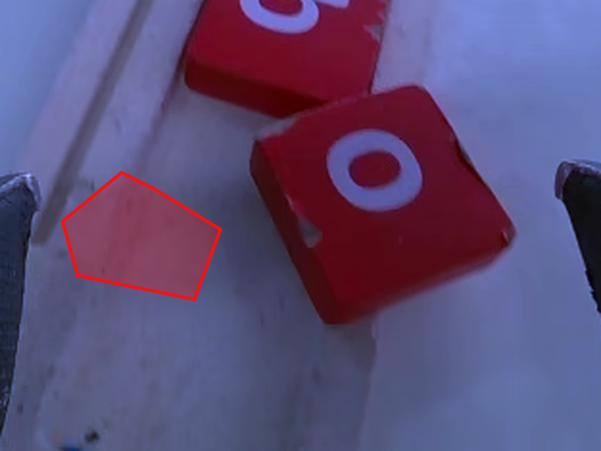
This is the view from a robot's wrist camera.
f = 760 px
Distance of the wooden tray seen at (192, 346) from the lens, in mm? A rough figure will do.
about 110mm

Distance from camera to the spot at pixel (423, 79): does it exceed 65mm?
yep

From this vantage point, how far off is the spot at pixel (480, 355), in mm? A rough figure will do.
about 120mm

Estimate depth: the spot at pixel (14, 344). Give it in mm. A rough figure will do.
about 88mm

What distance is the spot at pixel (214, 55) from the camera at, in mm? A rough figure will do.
about 126mm

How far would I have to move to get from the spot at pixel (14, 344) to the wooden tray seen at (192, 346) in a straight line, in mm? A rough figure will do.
about 29mm

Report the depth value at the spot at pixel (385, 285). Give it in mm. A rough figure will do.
about 107mm

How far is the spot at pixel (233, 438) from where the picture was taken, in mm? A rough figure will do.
about 105mm

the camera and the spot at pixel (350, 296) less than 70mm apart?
nope

